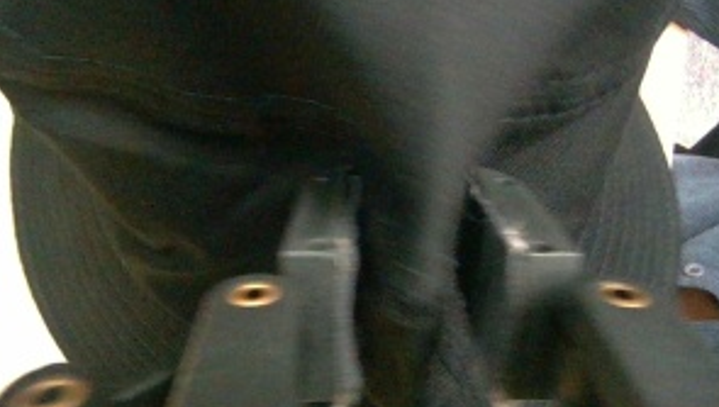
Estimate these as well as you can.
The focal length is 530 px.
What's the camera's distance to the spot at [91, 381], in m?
Approximately 0.062 meters.

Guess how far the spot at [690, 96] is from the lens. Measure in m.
Estimated at 1.074 meters.

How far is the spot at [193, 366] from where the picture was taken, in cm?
The camera is 6.0 centimeters from the spot at [193, 366].

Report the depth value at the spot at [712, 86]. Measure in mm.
1083 millimeters, roughly.

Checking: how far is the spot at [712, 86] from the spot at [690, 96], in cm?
Close to 5.7 centimeters.

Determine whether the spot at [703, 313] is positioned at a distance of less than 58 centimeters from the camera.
yes

